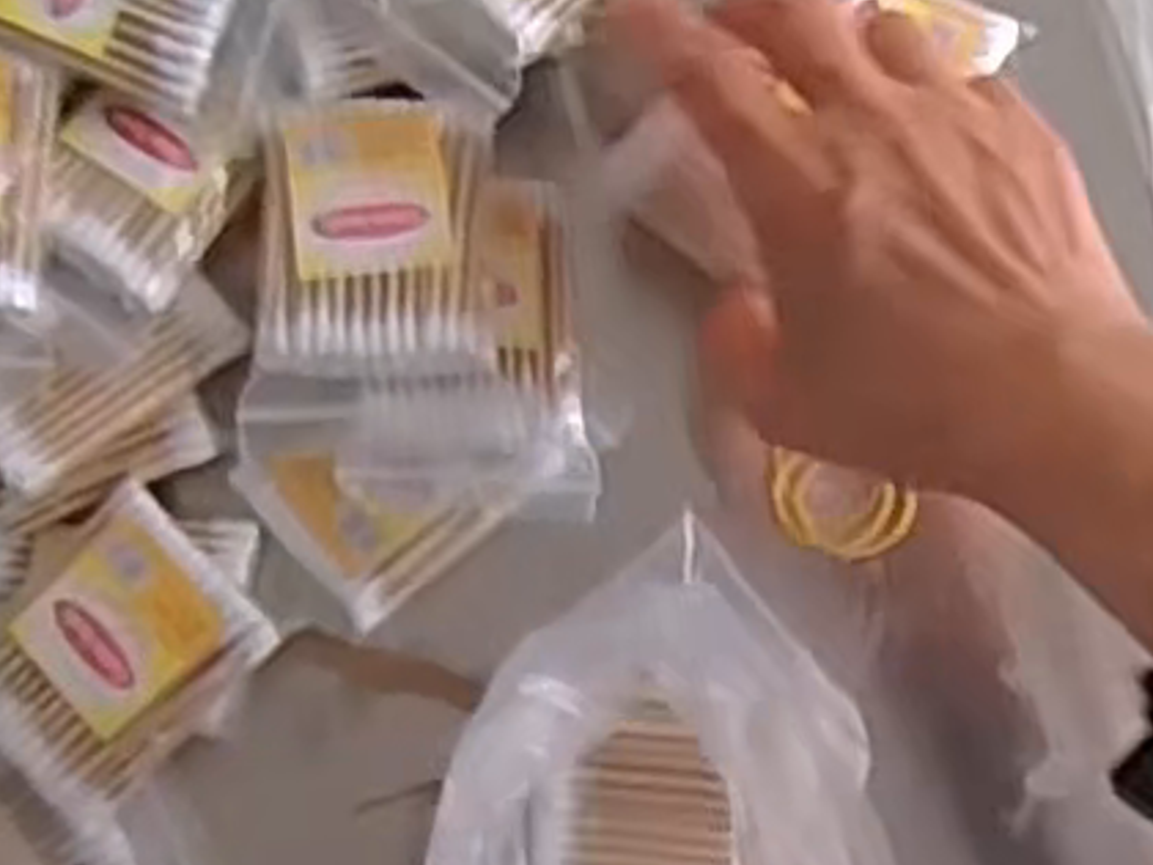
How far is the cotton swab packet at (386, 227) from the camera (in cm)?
46.9
